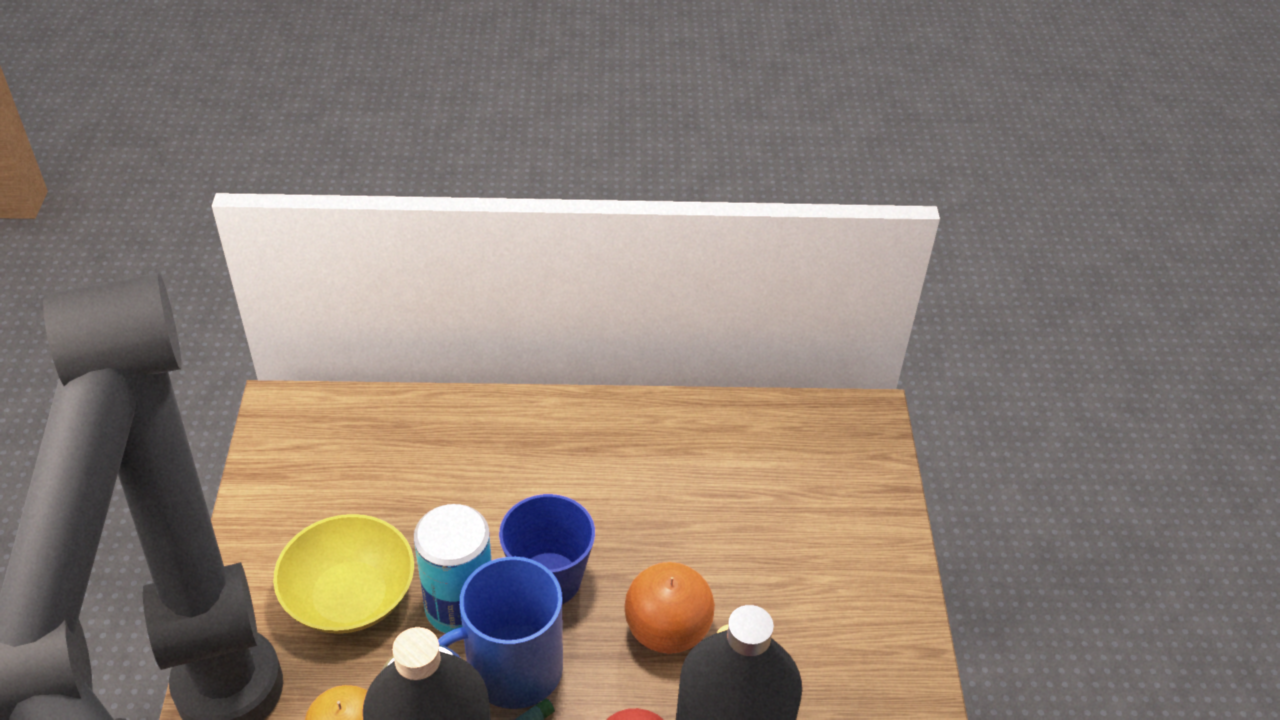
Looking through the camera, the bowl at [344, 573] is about 128 cm away.
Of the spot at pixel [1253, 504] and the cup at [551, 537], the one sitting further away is the spot at pixel [1253, 504].
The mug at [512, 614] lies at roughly 124 cm from the camera.
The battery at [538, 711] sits 118 cm from the camera.
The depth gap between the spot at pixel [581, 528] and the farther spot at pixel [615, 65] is 219 cm.
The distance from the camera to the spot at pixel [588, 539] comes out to 125 cm.
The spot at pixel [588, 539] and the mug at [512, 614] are 10 cm apart.
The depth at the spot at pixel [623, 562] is 131 cm.
